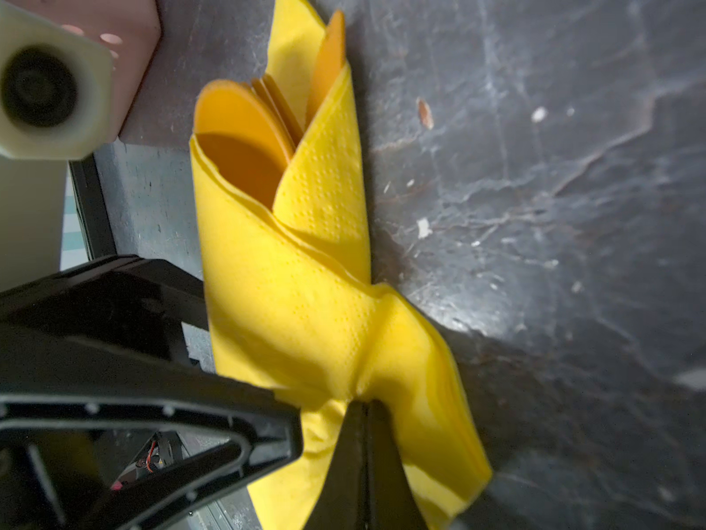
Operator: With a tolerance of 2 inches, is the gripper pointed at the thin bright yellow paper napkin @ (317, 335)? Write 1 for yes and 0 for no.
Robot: 1
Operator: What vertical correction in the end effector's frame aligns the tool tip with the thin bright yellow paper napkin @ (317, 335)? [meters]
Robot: 0.029 meters up
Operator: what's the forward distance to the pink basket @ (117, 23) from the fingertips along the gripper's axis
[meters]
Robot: About 0.126 meters
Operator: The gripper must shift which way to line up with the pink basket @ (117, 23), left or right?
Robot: Left
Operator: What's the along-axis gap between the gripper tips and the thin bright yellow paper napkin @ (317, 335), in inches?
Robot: About 0.2 inches
